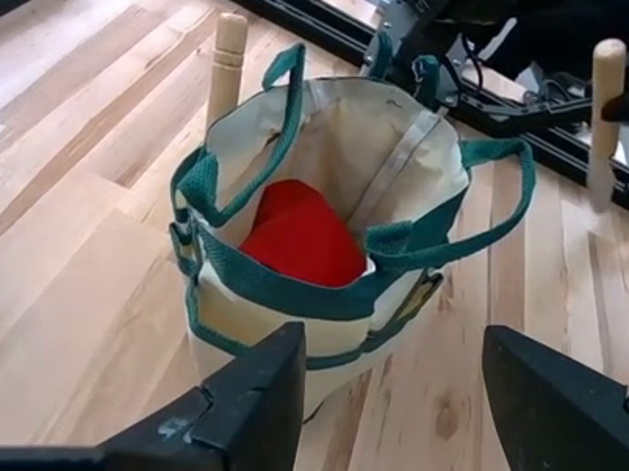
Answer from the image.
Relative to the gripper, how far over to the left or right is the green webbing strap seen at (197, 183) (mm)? left by 80 mm
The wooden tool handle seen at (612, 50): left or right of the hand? right
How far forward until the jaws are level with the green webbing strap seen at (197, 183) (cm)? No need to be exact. 13 cm
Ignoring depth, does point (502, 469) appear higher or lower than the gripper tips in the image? lower
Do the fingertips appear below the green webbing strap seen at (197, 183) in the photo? yes
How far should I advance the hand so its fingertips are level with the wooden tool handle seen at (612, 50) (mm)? 221 mm
